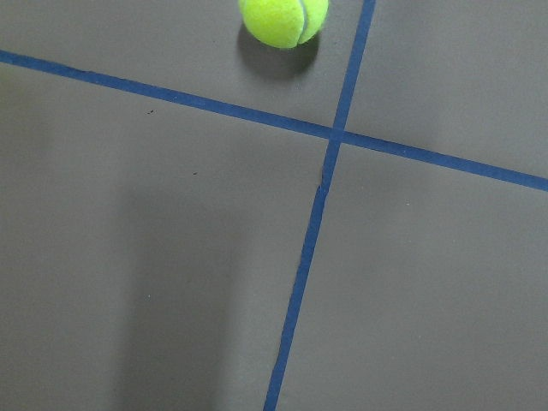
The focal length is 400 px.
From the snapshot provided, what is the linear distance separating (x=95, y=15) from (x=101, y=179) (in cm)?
14.1

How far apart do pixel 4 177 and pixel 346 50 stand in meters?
0.31

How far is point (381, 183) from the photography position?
1.103 ft

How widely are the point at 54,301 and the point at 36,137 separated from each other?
0.14 m

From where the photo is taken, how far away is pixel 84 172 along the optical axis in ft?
1.11

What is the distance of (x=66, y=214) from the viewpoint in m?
0.34

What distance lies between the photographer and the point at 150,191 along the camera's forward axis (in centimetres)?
33.9

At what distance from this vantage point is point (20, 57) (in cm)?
34.0

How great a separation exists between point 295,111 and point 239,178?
74mm

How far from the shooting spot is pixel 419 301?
1.102 feet

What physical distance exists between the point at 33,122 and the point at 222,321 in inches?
9.30

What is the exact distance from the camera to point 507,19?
1.093 feet

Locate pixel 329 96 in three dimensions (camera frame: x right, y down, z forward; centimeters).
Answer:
(4.6, -9.2, 33.6)

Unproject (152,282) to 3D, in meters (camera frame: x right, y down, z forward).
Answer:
(-0.105, 0.067, 0.340)

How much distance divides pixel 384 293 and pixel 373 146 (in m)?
0.12

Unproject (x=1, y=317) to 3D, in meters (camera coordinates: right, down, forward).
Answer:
(-0.238, 0.098, 0.342)

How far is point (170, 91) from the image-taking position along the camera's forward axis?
1.106 ft

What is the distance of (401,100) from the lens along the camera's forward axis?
1.100 feet
